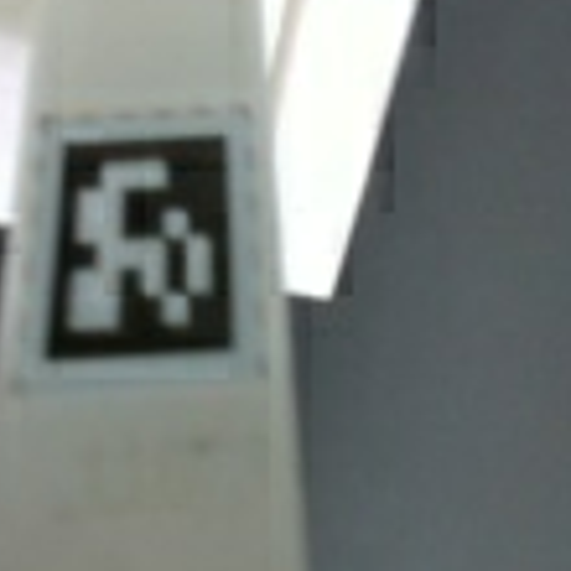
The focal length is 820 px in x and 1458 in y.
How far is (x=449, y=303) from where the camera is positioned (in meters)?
0.225

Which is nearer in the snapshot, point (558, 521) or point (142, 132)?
point (142, 132)

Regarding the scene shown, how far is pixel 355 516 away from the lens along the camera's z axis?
257 millimetres

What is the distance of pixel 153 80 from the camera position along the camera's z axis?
3.90 inches

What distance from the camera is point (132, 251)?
0.088m

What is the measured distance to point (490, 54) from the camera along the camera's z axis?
0.635 feet

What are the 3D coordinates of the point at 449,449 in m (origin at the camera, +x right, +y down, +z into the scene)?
(0.048, 0.027, 0.249)

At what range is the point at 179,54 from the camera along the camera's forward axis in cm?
10.1

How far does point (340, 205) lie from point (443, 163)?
0.147 feet

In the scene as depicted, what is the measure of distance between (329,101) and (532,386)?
0.350ft

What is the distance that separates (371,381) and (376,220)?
0.111 ft

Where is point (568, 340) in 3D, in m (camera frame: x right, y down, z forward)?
(0.077, 0.008, 0.235)

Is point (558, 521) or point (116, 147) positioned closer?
point (116, 147)

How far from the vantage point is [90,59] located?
10.0 centimetres

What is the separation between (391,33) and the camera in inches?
6.13

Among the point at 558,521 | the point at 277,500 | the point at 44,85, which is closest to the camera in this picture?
the point at 277,500

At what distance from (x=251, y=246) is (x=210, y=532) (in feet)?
0.069

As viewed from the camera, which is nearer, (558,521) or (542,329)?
(542,329)

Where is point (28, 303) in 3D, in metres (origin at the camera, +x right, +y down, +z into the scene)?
(-0.027, 0.001, 0.084)

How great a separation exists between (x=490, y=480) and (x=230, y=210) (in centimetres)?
18.1

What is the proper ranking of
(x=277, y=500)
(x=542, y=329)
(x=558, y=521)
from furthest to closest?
(x=558, y=521) > (x=542, y=329) > (x=277, y=500)

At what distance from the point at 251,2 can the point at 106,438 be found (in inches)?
1.71

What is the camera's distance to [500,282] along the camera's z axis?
0.224 m
